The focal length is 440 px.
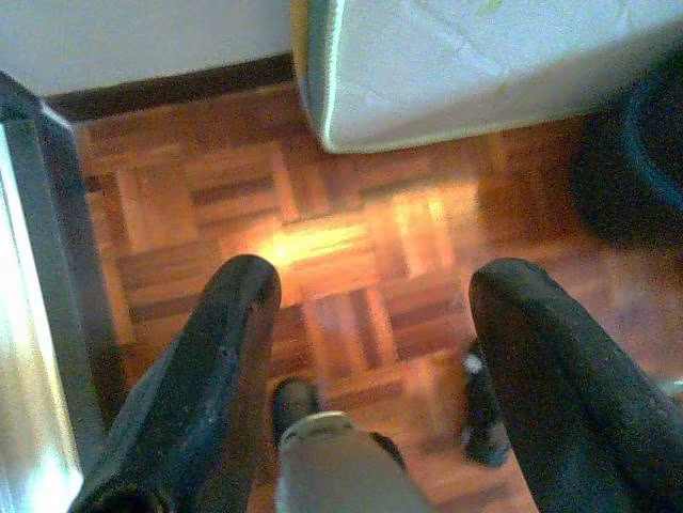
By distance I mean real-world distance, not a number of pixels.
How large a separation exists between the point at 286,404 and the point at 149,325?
0.229m

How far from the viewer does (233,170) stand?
65.3 cm

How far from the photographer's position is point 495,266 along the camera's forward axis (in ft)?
0.319

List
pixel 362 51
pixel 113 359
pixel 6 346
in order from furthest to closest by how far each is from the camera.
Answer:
pixel 113 359
pixel 6 346
pixel 362 51

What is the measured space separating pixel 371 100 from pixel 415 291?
29.8 cm

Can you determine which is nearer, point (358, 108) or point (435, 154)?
point (358, 108)

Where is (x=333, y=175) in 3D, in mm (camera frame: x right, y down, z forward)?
(-18, -132, 669)

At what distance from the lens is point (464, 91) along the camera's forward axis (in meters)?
0.526

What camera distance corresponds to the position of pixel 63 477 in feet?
1.594

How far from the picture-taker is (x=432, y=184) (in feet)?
2.244

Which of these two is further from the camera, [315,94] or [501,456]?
[501,456]

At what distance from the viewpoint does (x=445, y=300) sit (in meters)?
0.671

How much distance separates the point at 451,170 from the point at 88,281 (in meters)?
0.548

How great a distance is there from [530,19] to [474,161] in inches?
11.95

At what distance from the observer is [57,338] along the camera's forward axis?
1.657 ft

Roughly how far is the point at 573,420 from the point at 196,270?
2.051 ft

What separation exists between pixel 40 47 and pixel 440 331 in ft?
2.078

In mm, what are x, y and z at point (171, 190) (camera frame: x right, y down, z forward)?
(-259, -105, 642)

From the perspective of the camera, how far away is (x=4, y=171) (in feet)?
1.686

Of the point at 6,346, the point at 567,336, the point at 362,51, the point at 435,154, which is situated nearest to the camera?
the point at 567,336

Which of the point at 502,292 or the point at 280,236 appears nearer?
the point at 502,292

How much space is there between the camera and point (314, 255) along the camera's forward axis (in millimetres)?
657

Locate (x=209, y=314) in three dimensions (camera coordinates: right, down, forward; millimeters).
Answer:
(-23, 9, 74)
